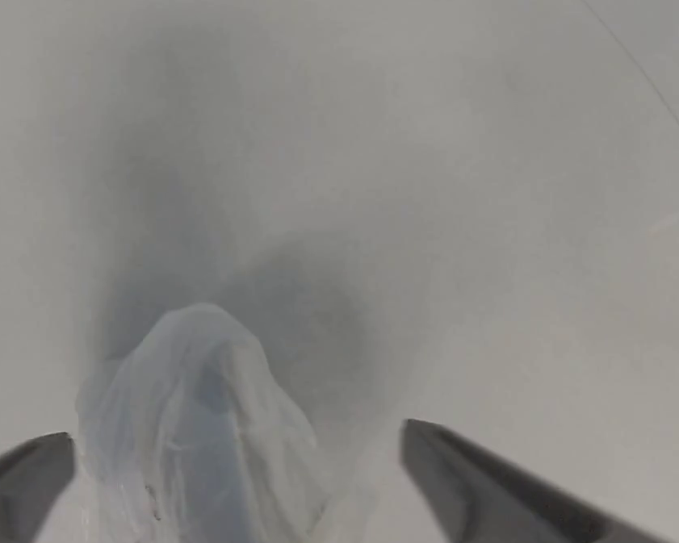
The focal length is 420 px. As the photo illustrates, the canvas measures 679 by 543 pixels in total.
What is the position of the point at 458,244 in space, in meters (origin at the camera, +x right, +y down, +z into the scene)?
(0.052, -0.011, 0.182)

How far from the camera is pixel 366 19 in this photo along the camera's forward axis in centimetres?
20.3

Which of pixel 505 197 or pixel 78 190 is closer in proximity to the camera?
pixel 78 190

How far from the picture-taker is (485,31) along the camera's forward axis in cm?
21.4

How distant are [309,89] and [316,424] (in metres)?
0.148

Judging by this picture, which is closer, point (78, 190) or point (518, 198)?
point (78, 190)

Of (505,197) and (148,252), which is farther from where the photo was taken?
(505,197)

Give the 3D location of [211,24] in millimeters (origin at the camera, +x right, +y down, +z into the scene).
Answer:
(-63, -130, 189)

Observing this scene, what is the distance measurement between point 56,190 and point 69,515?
0.467ft

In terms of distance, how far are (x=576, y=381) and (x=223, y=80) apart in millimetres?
213

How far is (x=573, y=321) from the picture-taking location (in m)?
0.183

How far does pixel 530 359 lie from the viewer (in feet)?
0.577

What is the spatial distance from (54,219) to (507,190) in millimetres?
208

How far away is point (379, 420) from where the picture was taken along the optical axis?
16.1 centimetres

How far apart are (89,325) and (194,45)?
147 mm

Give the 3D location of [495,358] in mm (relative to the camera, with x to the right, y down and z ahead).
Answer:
(65, 36, 173)

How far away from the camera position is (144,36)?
0.597 ft

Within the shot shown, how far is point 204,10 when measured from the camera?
19.1cm

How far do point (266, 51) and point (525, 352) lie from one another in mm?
185

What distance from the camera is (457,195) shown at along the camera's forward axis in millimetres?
187

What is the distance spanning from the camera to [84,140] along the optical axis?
0.165 meters
